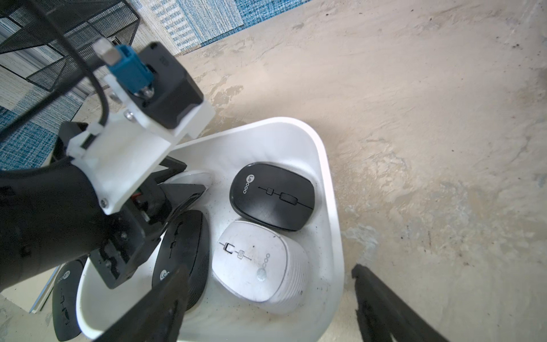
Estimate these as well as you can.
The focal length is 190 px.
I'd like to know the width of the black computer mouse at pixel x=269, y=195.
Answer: around 0.058 m
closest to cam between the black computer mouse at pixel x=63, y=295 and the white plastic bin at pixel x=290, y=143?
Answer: the white plastic bin
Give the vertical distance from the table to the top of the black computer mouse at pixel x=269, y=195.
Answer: around 0.031 m
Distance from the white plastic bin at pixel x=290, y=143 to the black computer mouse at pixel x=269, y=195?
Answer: around 0.055 m
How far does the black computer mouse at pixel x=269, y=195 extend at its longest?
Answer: around 0.090 m
